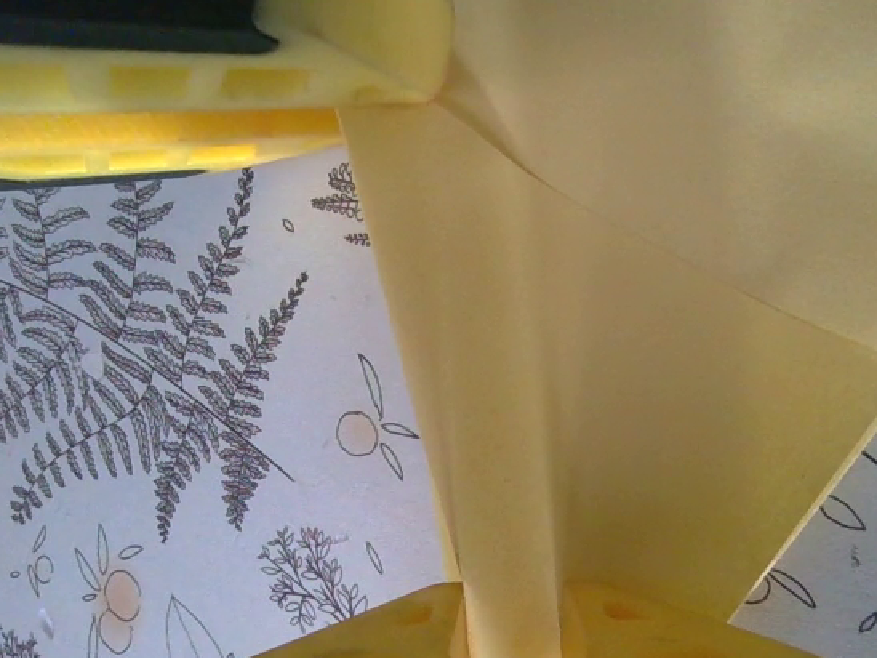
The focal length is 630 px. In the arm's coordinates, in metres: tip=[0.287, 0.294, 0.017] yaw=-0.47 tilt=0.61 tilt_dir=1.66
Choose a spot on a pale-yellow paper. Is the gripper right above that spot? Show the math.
Pale-yellow paper: pixel (685, 226)
Spot straight below the gripper: (527, 604)
Error right in the picture: about 0.026 m
Error up in the picture: about 0.056 m
Picture right, in the arm's axes = (cos(yaw), sin(yaw)) = (cos(-0.47), sin(-0.47)) = (0.892, -0.453)
Picture up, in the arm's axes = (-sin(yaw), cos(yaw)) = (0.453, 0.892)
Move = error right * picture right + error up * picture up = 0.026 * (0.892, -0.453) + 0.056 * (0.453, 0.892) = (0.049, 0.038) m
Target = tip + move = (0.287, 0.294) + (0.049, 0.038) = (0.336, 0.332) m
Length of the move = sqrt(0.049^2 + 0.038^2) = 0.062 m
Lined up (within 0.02 m)? 0.062 >= 0.02, so no
